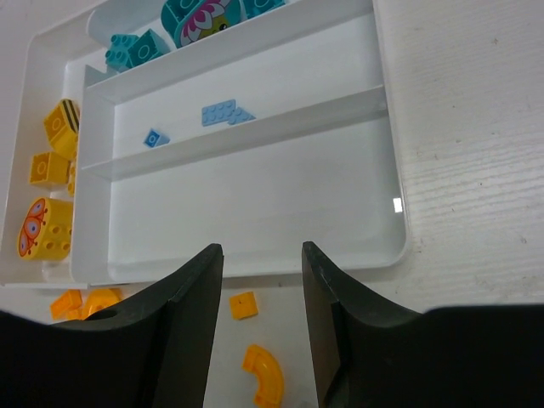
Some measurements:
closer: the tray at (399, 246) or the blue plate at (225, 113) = The tray.
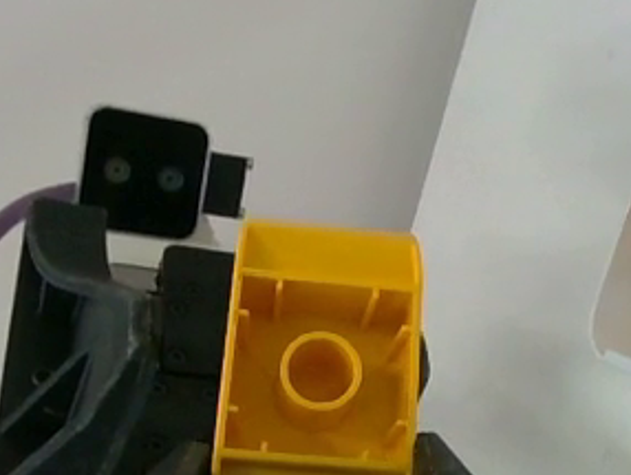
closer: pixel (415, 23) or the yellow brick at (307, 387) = The yellow brick at (307, 387).
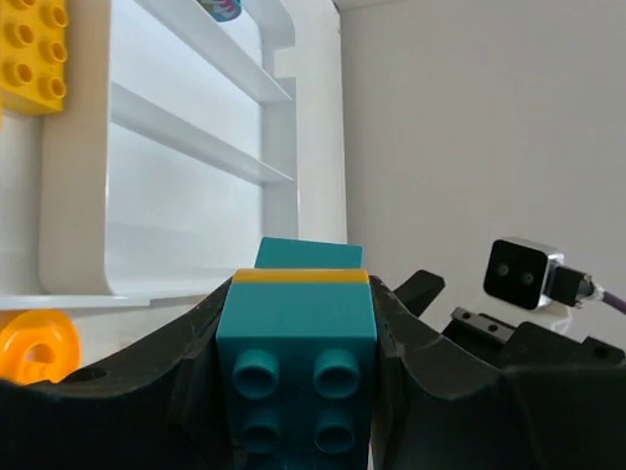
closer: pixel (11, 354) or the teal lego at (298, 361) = The teal lego at (298, 361).
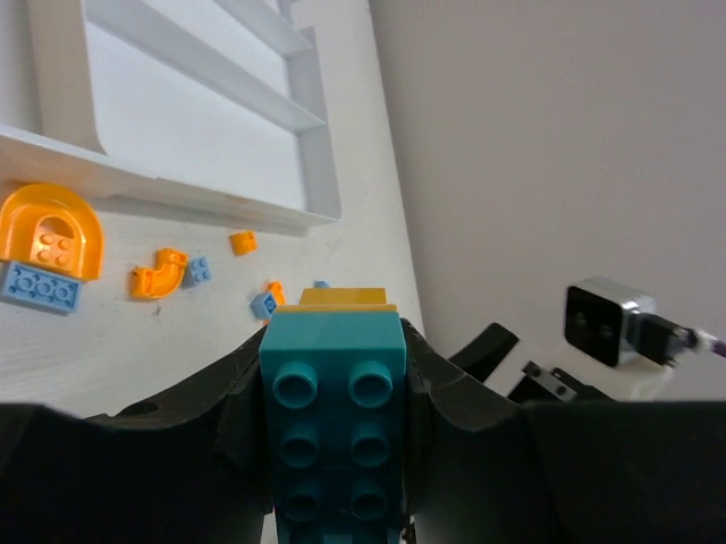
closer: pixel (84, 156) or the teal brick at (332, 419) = The teal brick at (332, 419).
